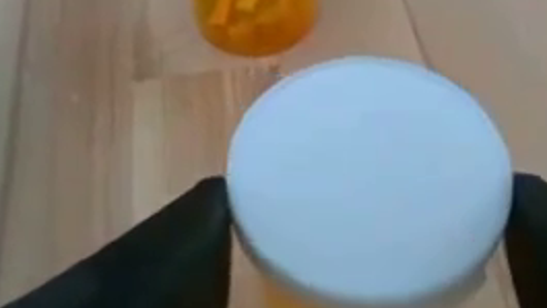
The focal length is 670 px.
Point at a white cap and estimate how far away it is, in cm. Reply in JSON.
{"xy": [366, 158], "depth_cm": 10.6}
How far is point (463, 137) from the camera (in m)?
0.108
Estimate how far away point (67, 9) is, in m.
0.220
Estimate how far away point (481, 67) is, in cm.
20.5
